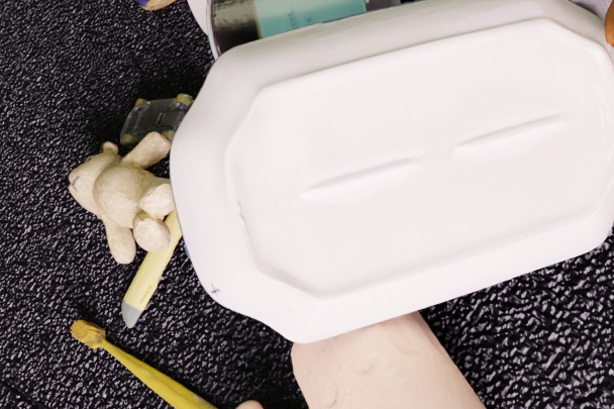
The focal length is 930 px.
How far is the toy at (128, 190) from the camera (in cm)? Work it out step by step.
Endpoints: (116, 146), (116, 261)
True size: about 8.8 cm
Size in pixels = 261 - 146 = 115 px
Distance = focal length * true size / size in pixels = 930 * 8.8 / 115 = 71.2 cm
